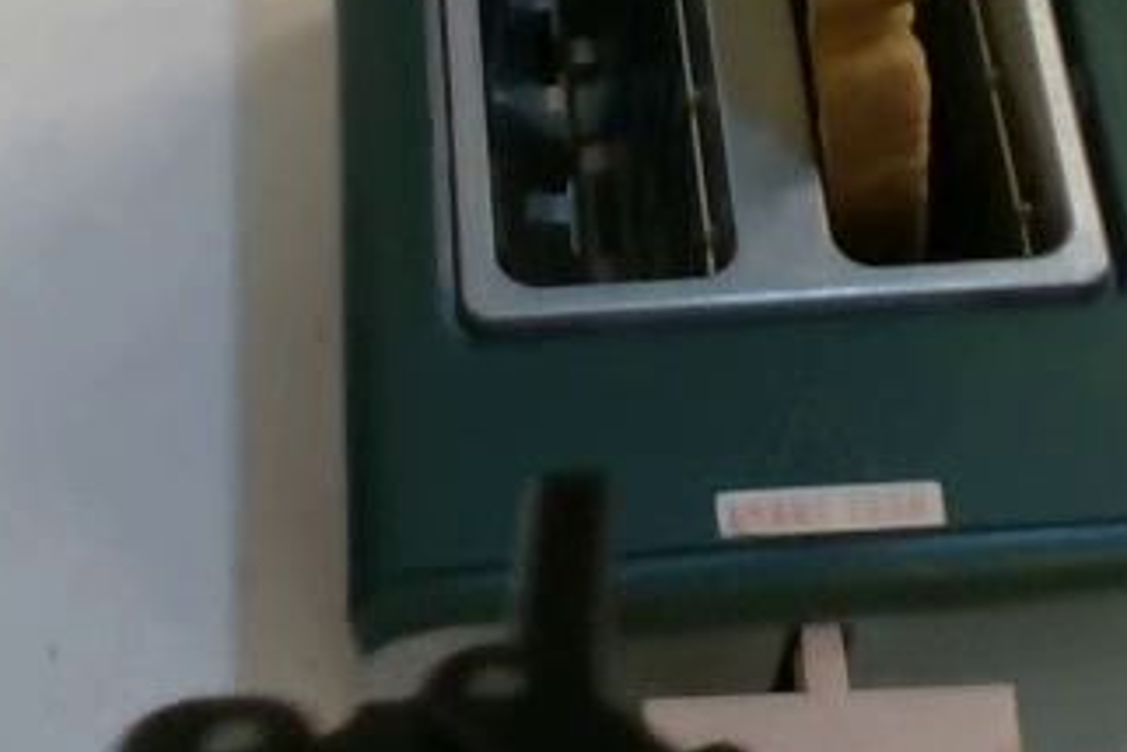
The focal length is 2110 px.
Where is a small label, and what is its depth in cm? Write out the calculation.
Position in the image: (824, 508)
Opposite edges: (720, 516), (943, 502)
Apparent size = sqrt((943 - 720)**2 + (516 - 502)**2) = 223 px
Physical size ~ 3.0 cm
Distance = focal length * physical size / apparent size = 2110 * 3.0 / 223 = 28.4 cm
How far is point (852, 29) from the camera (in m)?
0.29
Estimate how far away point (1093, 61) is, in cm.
31.5
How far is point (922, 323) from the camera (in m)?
0.29
